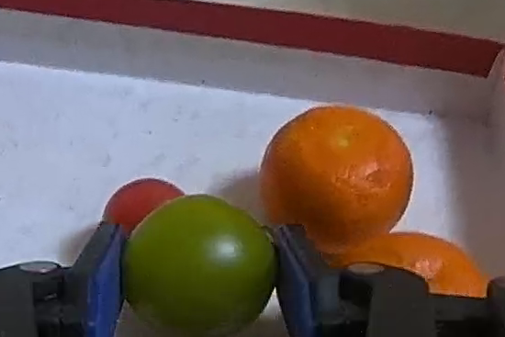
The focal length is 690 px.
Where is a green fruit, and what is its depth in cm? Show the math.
Position in the image: (196, 261)
Opposite edges: (131, 236), (269, 296)
Size in pixels = √((269 - 131)² + (296 - 236)²) = 150 px
Real size ≈ 2.9 cm
Depth = focal length × real size / size in pixels = 690 × 2.9 / 150 = 13.3 cm
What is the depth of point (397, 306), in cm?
8.5
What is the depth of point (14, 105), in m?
0.249
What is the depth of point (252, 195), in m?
0.210
